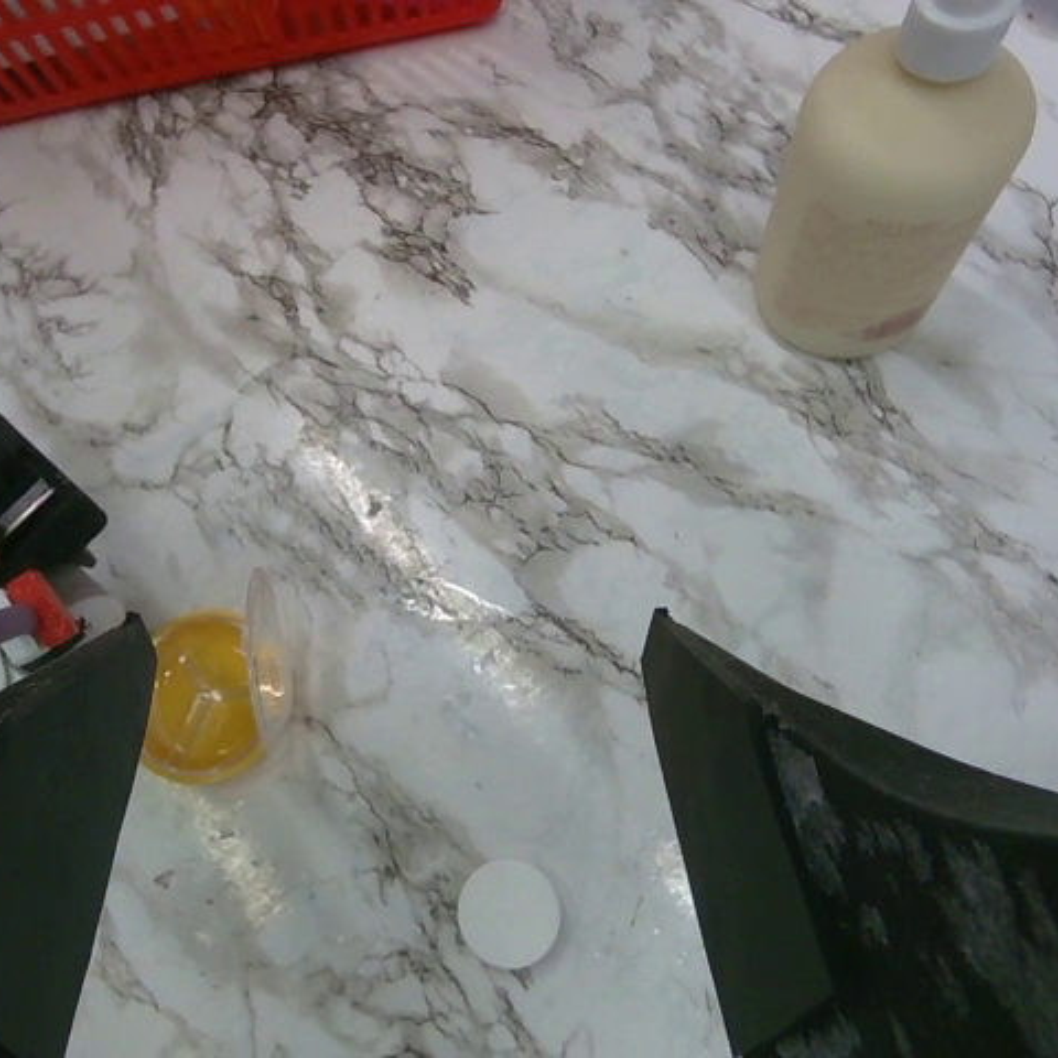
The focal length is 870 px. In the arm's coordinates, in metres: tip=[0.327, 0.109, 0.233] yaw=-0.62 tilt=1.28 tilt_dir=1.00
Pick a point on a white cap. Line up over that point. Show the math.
White cap: pixel (951, 38)
Spot straight below the gripper: (495, 793)
Error right in the picture: about 0.162 m
Error up in the picture: about 0.204 m
Picture right, in the arm's axes = (cos(yaw), sin(yaw)) = (cos(-0.62), sin(-0.62)) = (0.814, -0.581)
Picture up, in the arm's axes = (-sin(yaw), cos(yaw)) = (0.581, 0.814)
Move = error right * picture right + error up * picture up = 0.162 * (0.814, -0.581) + 0.204 * (0.581, 0.814) = (0.250, 0.072) m
New position = tip + move = (0.327, 0.109) + (0.250, 0.072) = (0.577, 0.181) m
Distance to move = sqrt(0.250^2 + 0.072^2) = 0.260 m
Lined up before the move (within 0.02 m)? 0.260 >= 0.02, so no
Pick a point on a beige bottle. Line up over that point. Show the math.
Beige bottle: pixel (913, 133)
Spot straight below the gripper: (495, 793)
Error right in the picture: about 0.157 m
Error up in the picture: about 0.195 m
Picture right, in the arm's axes = (cos(yaw), sin(yaw)) = (cos(-0.62), sin(-0.62)) = (0.814, -0.581)
Picture up, in the arm's axes = (-sin(yaw), cos(yaw)) = (0.581, 0.814)
Move = error right * picture right + error up * picture up = 0.157 * (0.814, -0.581) + 0.195 * (0.581, 0.814) = (0.241, 0.068) m
New position = tip + move = (0.327, 0.109) + (0.241, 0.068) = (0.568, 0.177) m
Distance to move = sqrt(0.241^2 + 0.068^2) = 0.250 m
Lined up before the move (within 0.02 m)? 0.250 >= 0.02, so no
